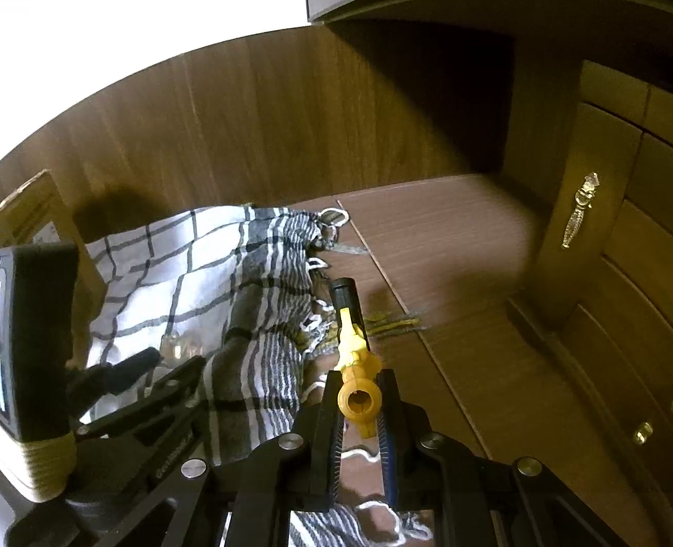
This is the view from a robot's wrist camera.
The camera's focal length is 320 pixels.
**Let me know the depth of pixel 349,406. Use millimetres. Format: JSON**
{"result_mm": 89}

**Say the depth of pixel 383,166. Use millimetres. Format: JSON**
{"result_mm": 380}

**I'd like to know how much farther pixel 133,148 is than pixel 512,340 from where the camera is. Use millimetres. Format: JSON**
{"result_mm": 71}

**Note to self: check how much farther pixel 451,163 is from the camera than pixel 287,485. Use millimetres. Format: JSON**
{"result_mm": 343}

